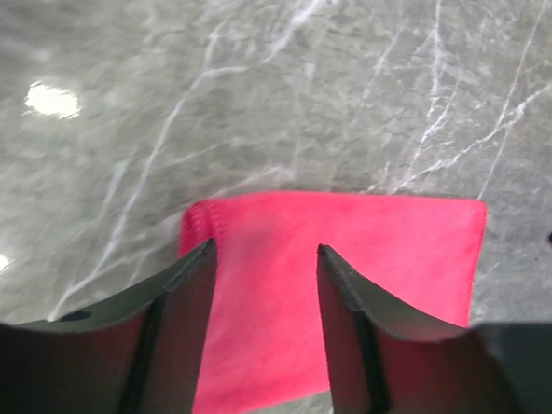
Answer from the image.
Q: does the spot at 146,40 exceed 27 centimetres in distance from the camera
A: no
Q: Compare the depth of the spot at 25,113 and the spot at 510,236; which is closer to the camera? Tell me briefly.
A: Should be the spot at 25,113.
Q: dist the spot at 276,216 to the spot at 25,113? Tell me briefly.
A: I get 14.6 centimetres.
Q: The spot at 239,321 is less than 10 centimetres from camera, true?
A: no
